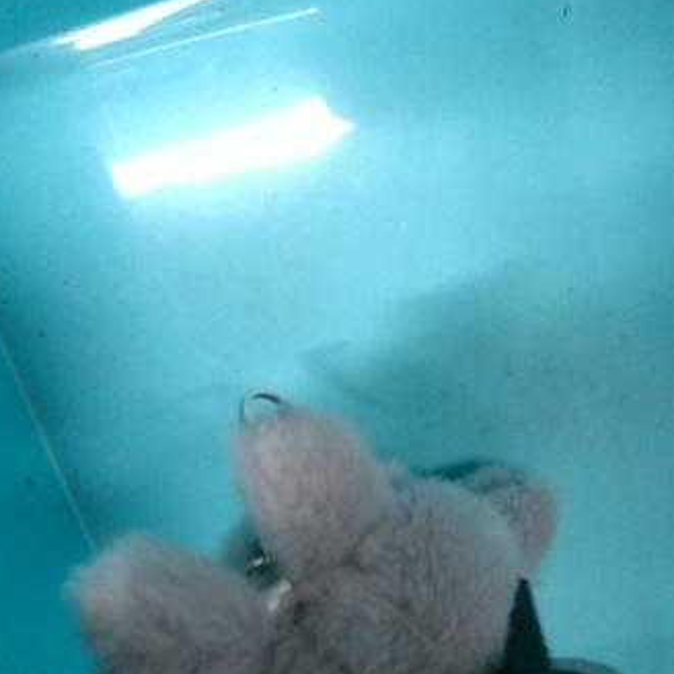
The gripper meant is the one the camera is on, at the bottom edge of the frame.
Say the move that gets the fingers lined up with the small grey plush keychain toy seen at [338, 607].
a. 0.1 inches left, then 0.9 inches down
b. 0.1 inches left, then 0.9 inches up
b
